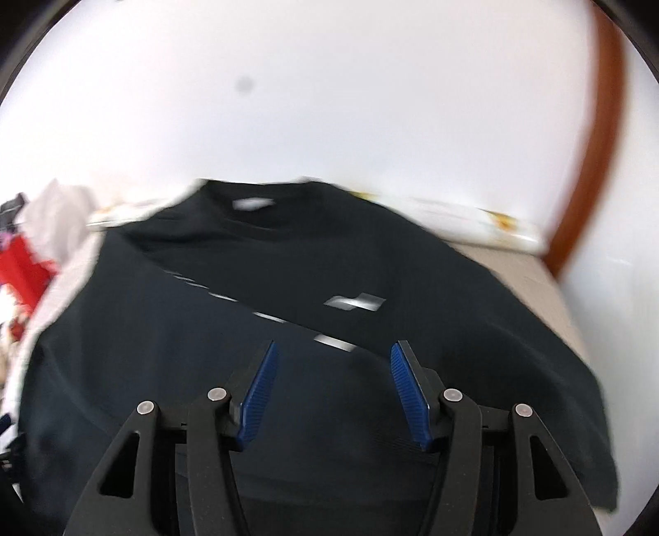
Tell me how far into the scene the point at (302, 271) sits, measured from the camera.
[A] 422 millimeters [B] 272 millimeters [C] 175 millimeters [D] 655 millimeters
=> B
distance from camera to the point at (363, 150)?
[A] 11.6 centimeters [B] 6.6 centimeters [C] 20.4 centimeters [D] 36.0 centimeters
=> D
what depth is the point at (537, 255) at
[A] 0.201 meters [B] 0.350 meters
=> B
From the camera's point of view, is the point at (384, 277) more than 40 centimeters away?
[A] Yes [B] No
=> B
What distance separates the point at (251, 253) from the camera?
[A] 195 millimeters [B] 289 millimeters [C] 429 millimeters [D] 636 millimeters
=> B
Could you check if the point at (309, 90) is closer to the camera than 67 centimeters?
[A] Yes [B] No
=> A
